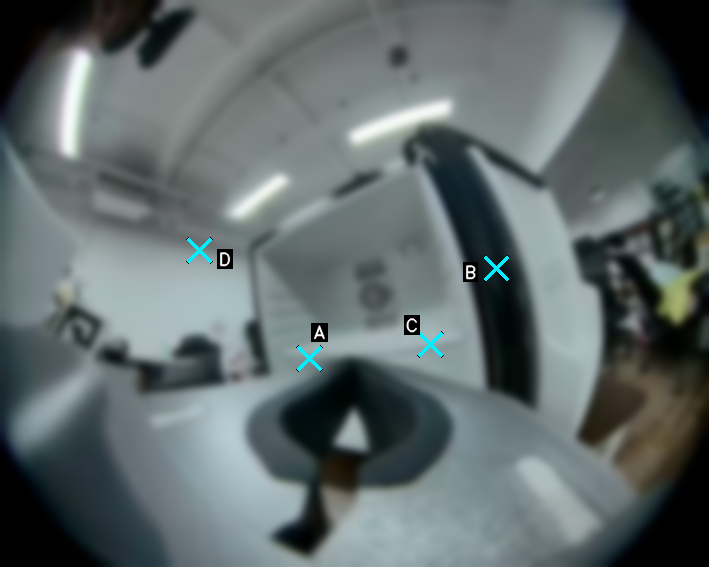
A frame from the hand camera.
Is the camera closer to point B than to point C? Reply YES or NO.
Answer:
YES
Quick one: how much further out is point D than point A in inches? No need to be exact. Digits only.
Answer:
82
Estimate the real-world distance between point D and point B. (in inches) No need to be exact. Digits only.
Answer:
147
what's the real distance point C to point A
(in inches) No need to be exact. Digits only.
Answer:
9
